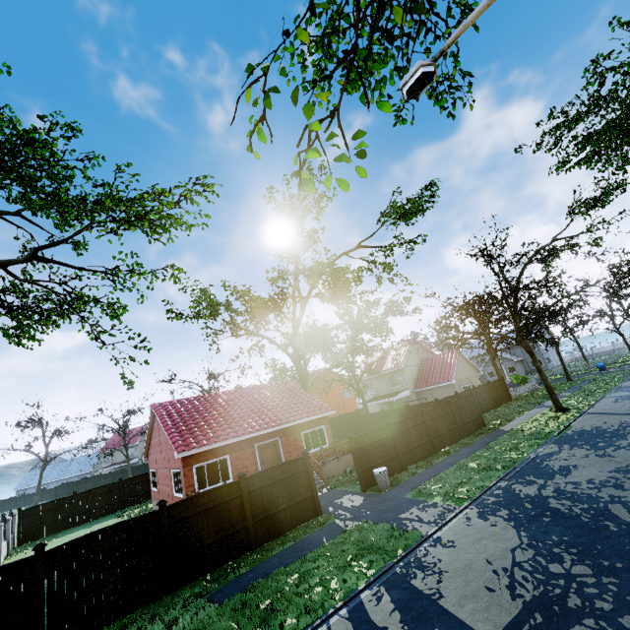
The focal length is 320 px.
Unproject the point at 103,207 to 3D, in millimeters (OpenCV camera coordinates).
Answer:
(-11249, -5742, 16781)

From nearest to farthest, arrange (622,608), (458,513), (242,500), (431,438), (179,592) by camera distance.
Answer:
(622,608) → (179,592) → (458,513) → (242,500) → (431,438)

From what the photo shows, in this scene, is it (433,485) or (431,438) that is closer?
(433,485)

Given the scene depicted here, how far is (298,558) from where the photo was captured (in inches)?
388

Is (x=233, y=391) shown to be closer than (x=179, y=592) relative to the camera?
No

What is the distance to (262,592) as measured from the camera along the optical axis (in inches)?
332

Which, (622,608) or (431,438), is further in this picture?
(431,438)

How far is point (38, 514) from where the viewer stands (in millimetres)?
24297

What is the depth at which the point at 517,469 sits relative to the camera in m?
13.1

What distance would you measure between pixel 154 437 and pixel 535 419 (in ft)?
85.0

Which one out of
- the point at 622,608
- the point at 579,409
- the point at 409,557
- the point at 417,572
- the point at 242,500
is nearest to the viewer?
the point at 622,608

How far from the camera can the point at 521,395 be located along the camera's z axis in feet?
107

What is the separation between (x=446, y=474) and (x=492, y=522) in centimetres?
507

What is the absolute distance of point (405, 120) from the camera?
30.7ft

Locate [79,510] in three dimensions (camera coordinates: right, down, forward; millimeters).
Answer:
(-19190, 15905, 25641)

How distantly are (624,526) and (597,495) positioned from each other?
1978 millimetres

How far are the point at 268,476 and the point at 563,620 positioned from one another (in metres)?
9.43

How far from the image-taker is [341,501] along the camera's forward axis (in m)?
14.2

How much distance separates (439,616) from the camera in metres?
6.16

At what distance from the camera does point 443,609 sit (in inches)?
249

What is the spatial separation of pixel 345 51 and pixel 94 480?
71045 mm

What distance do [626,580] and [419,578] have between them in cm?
393

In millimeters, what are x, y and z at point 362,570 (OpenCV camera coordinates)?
(1274, 6817, 8406)
